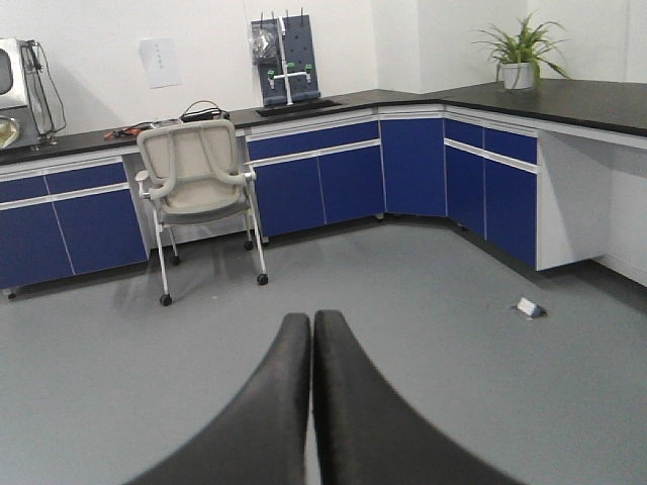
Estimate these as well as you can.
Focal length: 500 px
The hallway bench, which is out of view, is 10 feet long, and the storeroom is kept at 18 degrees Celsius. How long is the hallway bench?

10 feet long

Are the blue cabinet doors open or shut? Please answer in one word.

Shut

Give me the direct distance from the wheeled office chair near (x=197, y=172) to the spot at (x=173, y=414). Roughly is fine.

1.1m

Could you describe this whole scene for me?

This is a lab-like room with a smooth grey floor and dark countertops running along white walls. Blue and white units sit beneath the counters, with a pale wheeled chair in front of them and a leafy plant on the right. Dark gripper fingers reach in from the bottom, and a small light-coloured object lies on the floor.

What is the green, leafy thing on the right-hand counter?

It is a potted plant with long, arching leaves in a whitish pot.

